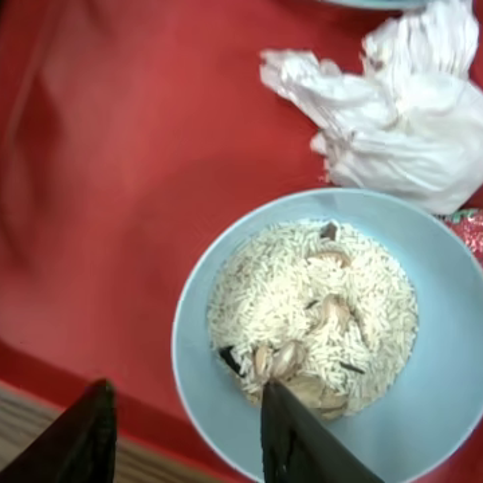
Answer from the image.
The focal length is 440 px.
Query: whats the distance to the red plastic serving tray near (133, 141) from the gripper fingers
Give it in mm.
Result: About 137 mm from the red plastic serving tray near (133, 141).
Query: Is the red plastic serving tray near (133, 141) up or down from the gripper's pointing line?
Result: In the gripper's frame, pointing straight at the red plastic serving tray near (133, 141) requires the gripper to move up.
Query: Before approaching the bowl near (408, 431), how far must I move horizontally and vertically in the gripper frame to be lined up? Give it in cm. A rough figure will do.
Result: To line the gripper up with the bowl near (408, 431) in its own frame, it should move 9 cm to the right and 7 cm down.
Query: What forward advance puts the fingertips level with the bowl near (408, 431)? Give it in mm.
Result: 58 mm in the pointing direction.
